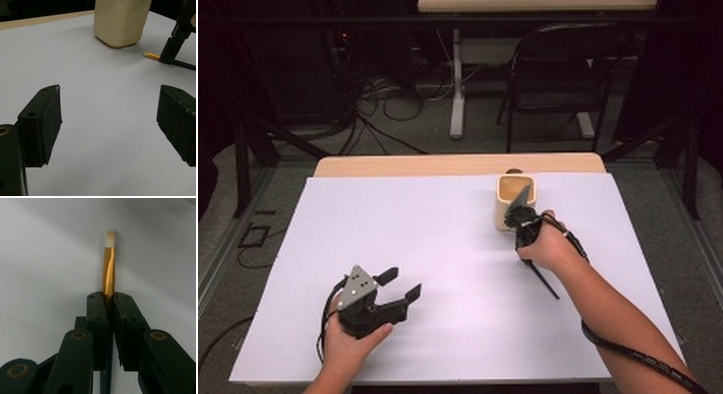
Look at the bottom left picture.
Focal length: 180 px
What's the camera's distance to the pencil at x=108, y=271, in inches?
3.9 in
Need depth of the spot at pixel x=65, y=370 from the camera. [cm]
5.0 cm
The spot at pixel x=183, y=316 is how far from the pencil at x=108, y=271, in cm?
5.3 cm
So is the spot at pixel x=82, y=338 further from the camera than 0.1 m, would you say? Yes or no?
No
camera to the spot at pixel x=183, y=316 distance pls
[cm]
10.9 cm
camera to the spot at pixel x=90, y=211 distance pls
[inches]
3.7 in
